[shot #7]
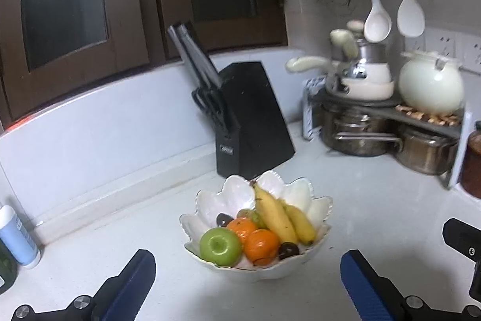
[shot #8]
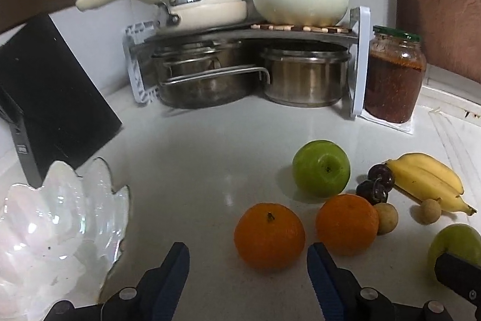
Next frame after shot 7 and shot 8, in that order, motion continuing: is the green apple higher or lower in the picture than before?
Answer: Higher
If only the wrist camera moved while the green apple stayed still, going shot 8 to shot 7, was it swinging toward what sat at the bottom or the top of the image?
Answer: The top
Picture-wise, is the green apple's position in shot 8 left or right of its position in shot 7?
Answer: Right
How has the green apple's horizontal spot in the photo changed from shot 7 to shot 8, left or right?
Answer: Right
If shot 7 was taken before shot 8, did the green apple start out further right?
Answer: No
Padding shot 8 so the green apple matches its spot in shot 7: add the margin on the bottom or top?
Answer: Top
